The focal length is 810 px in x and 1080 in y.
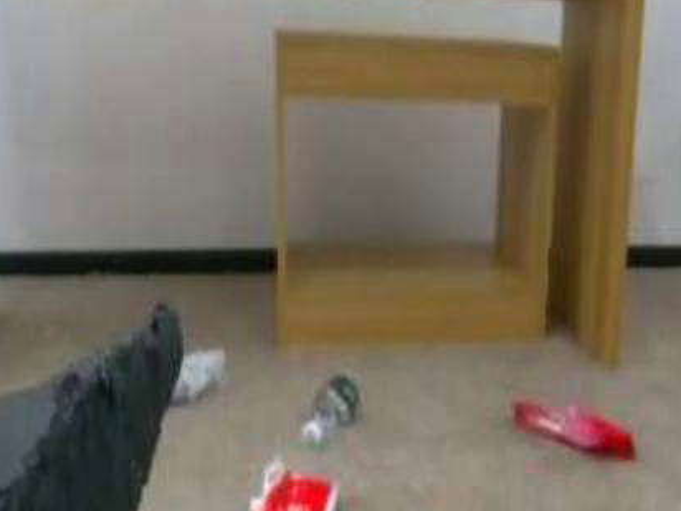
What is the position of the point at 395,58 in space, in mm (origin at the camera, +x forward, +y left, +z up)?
(1636, -119, 296)

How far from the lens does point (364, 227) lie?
2152 millimetres

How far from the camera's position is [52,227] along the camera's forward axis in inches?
83.05

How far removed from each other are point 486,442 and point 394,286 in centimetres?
51.0

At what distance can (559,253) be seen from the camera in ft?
6.092

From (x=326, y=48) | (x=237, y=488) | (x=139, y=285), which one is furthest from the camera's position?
(x=139, y=285)

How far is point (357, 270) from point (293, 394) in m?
0.428

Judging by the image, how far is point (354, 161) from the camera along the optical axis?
6.982 feet

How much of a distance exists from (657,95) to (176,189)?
1325 mm

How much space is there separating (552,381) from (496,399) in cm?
15.0

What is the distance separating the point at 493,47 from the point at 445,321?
0.447 metres

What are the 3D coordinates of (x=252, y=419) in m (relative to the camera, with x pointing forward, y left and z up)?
(1.402, 0.148, -0.216)

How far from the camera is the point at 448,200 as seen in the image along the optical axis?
2155 mm

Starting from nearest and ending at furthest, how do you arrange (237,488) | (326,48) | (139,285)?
1. (237,488)
2. (326,48)
3. (139,285)

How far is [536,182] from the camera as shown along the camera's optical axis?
1.734 meters

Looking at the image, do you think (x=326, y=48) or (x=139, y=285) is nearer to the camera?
(x=326, y=48)

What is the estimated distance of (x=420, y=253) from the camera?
200.0 centimetres

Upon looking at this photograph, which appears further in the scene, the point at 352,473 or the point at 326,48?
the point at 326,48

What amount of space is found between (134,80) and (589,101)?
111.3cm

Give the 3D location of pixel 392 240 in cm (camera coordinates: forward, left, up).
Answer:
(216.0, -14.9, 2.7)

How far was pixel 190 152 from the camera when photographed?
210.9cm

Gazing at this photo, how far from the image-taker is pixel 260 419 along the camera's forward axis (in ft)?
4.598
